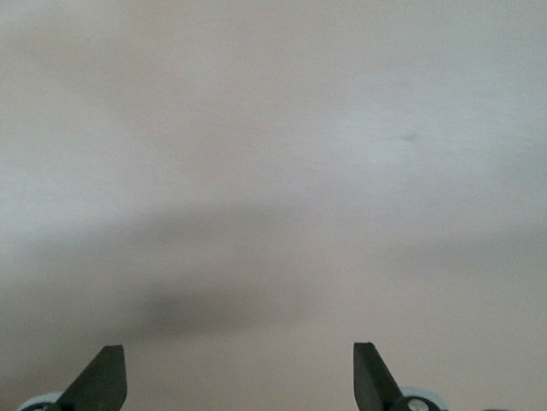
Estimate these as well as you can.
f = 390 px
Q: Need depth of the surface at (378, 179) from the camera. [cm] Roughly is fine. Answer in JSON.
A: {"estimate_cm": 36}
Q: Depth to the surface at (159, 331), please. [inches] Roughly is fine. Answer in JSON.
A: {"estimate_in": 15}
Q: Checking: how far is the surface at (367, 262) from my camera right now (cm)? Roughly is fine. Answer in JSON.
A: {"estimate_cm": 36}
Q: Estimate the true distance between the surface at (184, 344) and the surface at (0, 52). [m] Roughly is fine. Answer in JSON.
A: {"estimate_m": 0.33}
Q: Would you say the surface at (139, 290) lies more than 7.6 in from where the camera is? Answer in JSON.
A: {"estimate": true}
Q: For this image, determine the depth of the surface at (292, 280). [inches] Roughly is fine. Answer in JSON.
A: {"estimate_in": 15}
